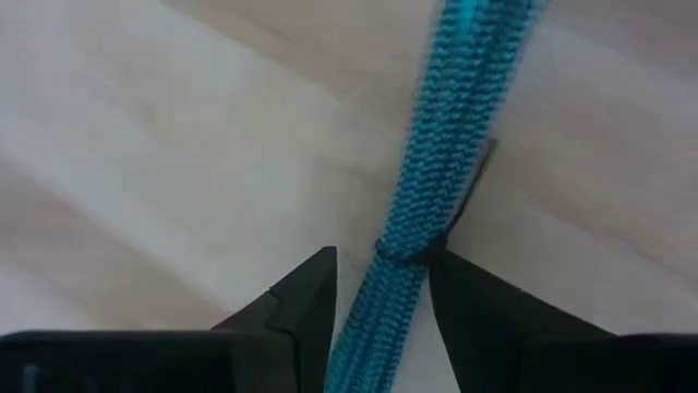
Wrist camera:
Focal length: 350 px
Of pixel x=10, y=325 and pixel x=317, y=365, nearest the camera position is pixel x=317, y=365.
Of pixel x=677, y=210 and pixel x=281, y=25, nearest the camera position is pixel x=677, y=210.
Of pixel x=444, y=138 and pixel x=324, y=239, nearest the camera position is pixel x=444, y=138.
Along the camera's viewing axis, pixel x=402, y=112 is eleven centimetres out.
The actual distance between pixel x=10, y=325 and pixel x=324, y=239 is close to sixteen centimetres.
